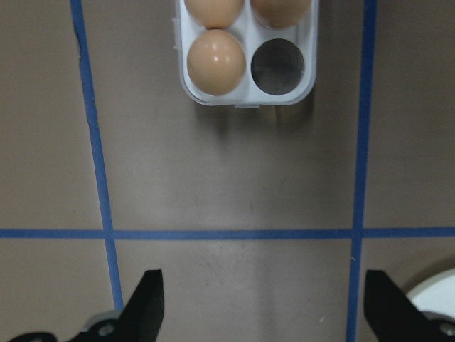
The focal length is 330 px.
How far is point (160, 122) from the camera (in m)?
0.305
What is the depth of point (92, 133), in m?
0.311
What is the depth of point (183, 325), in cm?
35.9
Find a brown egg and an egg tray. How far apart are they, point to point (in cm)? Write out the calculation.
Brown egg: at (215, 60), depth ≈ 23.4 cm
Egg tray: at (252, 35), depth ≈ 25.7 cm
Gap in the image plane ≈ 3.9 cm
Depth gap = 25.7 - 23.4 = 2.3 cm
Straight-line distance = sqrt(gap in the image plane^2 + depth gap^2) = sqrt(3.9^2 + 2.3^2) = 4.5 cm
